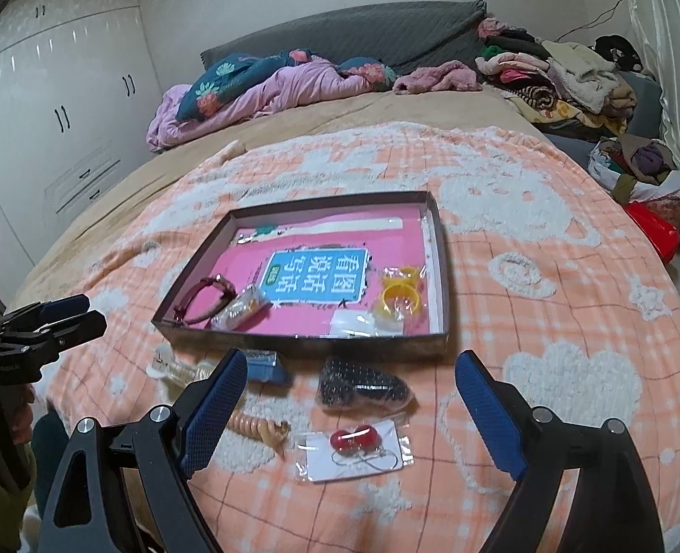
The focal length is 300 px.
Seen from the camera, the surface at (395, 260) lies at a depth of 0.326 metres.
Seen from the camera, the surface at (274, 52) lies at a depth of 1.628 metres.
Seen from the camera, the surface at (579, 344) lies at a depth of 0.196 metres.
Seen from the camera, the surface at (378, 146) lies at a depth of 0.632 metres.
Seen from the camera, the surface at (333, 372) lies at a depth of 0.222 metres.
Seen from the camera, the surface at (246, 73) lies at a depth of 1.271 metres.
